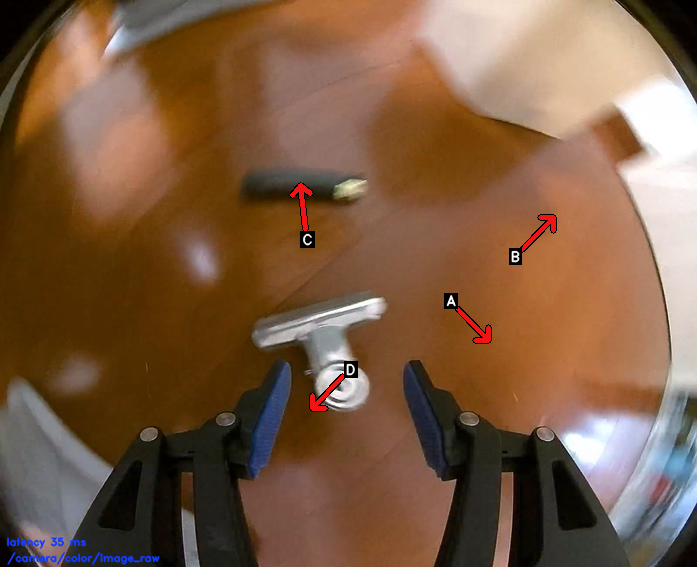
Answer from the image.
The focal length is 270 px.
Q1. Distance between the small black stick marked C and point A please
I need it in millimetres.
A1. 212 millimeters

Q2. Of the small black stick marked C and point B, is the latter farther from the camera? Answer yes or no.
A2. Yes

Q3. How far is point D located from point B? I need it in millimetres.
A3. 343 millimeters

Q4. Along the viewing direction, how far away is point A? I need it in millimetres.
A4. 225 millimeters

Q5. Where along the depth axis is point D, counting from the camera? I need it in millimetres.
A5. 189 millimeters

